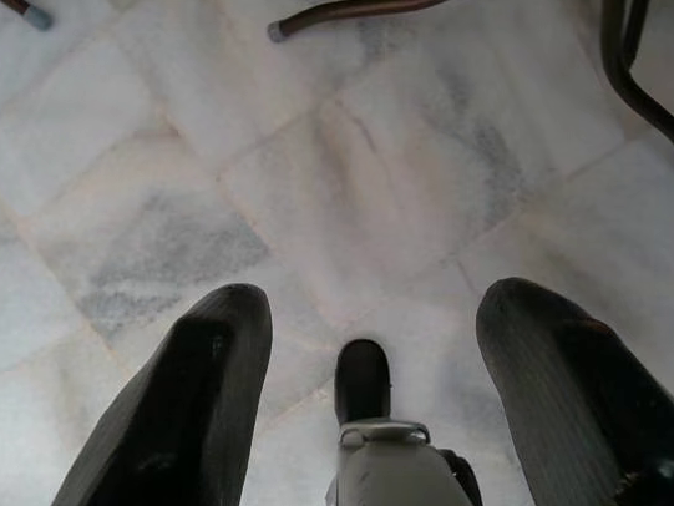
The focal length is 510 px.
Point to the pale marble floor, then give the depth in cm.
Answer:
(350, 171), 71.6 cm

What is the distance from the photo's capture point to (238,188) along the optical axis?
0.714 metres

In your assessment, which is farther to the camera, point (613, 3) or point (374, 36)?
point (374, 36)

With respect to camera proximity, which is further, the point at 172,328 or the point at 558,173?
the point at 558,173

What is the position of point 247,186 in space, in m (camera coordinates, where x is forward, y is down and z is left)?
(0.714, -0.092, 0.125)

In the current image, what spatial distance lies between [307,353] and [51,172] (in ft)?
1.449

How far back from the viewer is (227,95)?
0.738 meters

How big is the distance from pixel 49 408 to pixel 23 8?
0.557 m

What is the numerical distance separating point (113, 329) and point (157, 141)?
26.9 cm

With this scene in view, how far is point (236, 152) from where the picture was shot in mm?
723

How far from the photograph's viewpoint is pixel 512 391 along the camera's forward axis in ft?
0.287

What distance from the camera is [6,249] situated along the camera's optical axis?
70.3cm

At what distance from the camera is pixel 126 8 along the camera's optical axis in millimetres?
765

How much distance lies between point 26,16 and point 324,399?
68.8cm

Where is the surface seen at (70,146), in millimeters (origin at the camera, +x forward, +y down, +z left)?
(727, -151, 379)

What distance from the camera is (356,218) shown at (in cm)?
70.5

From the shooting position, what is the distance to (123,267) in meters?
0.697

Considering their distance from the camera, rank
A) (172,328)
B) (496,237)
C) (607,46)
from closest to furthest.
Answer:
(172,328) → (607,46) → (496,237)
